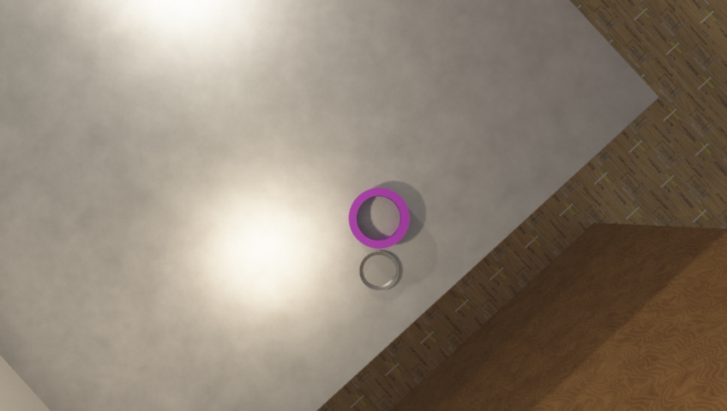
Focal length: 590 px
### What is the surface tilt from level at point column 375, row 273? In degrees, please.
0

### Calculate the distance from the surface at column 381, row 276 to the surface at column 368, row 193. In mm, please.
152

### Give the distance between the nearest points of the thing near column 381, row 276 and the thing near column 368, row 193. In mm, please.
6

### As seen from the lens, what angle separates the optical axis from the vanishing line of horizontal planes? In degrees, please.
89

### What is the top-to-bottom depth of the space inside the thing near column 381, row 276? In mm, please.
10

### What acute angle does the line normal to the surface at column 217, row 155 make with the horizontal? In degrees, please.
90

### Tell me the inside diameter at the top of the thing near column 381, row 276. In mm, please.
67

